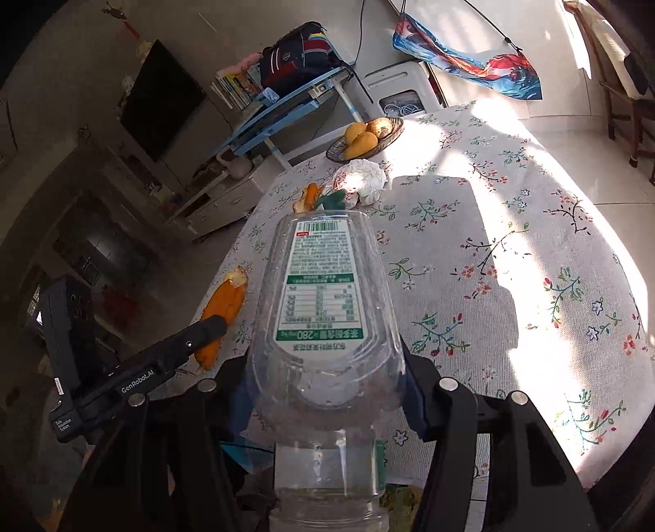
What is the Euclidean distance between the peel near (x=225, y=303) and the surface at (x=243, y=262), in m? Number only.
0.172

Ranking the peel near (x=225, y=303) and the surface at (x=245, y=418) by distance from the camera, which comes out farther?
peel near (x=225, y=303)

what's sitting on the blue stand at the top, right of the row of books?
a dark backpack

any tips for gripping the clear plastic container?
Close gently around its sides and stop once it's held, since thin plastic can buckle under too much force.

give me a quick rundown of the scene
A black gripper is around a clear plastic container with a green and white label, over a table with a floral cloth in patchy sunlight. Orange peel-like pieces, a crumpled white plastic bag and a bowl of yellowish fruit are also on the table. Behind it are a blue stand with books and a backpack, a dark screen on the wall and a wooden chair.

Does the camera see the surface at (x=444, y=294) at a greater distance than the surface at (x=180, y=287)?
no

